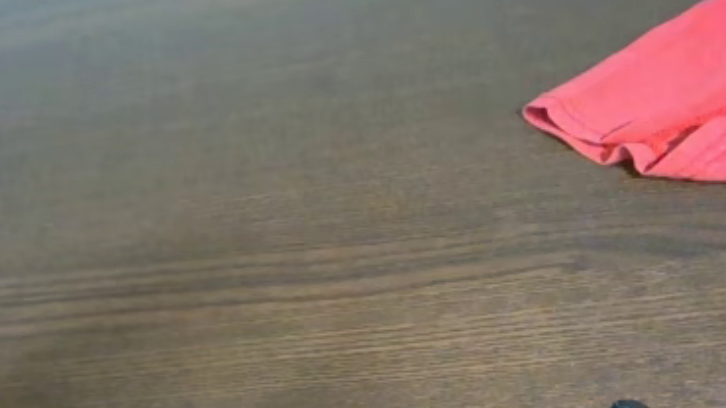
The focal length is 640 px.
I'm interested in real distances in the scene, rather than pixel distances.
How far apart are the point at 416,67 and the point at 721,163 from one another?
16.6cm

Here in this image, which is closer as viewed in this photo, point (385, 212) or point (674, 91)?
point (385, 212)

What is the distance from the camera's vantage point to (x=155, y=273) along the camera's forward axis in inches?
11.61

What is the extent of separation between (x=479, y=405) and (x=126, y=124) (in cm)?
26.5

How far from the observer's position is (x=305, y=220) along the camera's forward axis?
0.31m

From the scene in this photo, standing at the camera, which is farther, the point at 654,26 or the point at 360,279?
the point at 654,26

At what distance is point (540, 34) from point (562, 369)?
0.725 ft

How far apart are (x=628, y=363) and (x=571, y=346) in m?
0.02

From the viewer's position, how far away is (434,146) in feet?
1.09

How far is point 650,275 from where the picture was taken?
0.869ft

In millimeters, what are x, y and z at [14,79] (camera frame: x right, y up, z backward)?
(-251, 90, -435)

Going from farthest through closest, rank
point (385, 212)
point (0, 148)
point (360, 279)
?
point (0, 148) → point (385, 212) → point (360, 279)

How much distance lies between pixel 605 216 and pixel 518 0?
18.6 cm

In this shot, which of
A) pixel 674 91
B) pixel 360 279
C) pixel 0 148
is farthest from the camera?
pixel 0 148

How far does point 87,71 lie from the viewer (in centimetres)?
42.7

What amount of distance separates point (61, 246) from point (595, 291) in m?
0.25

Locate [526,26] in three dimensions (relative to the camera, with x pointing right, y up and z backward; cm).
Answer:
(9.8, 10.8, -39.6)

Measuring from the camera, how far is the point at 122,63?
42.9 centimetres

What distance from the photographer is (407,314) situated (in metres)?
0.26

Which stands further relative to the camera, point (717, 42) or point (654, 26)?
point (654, 26)

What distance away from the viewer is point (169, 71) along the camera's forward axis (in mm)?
413

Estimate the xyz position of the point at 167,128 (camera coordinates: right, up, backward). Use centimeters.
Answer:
(-11.7, 4.5, -37.1)

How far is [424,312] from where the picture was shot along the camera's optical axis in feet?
0.87
